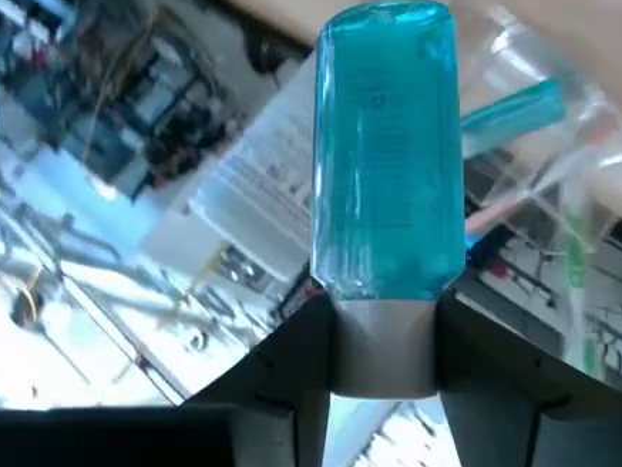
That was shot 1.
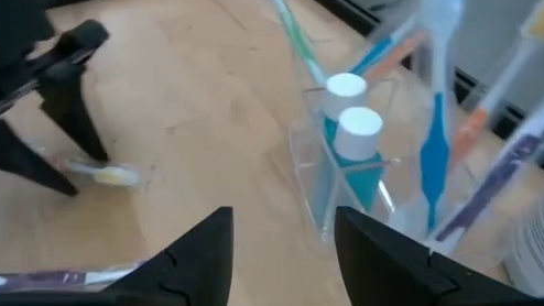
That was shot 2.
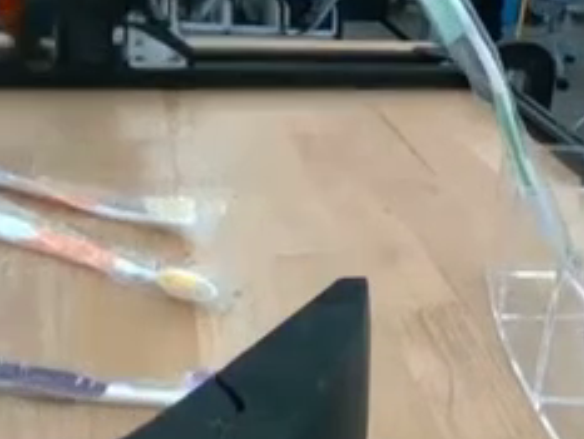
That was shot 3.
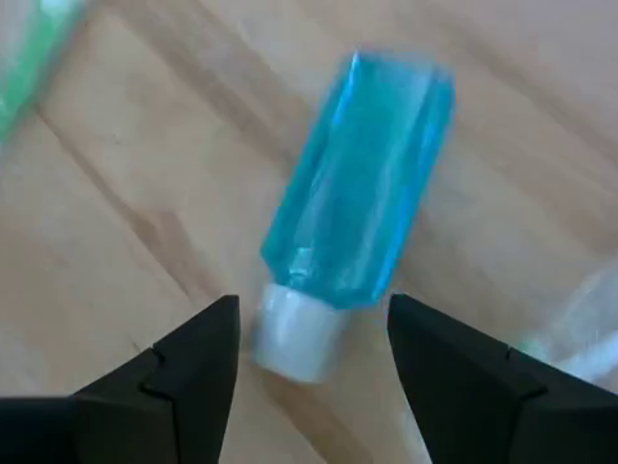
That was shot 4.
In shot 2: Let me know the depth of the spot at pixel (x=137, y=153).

Approx. 294 mm.

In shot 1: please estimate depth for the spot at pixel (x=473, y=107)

Approx. 383 mm.

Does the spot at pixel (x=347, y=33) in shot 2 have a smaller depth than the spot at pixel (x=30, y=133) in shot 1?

Yes.

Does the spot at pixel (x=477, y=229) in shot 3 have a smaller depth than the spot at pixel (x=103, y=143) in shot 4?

No.

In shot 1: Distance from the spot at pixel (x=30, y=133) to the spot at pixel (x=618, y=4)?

Approx. 5587 mm.

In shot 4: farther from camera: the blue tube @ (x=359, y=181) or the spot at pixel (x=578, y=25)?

The spot at pixel (x=578, y=25).

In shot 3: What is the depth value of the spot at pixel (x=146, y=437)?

Approx. 67 mm.

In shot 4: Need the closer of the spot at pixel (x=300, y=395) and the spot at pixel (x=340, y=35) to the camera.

The spot at pixel (x=300, y=395).

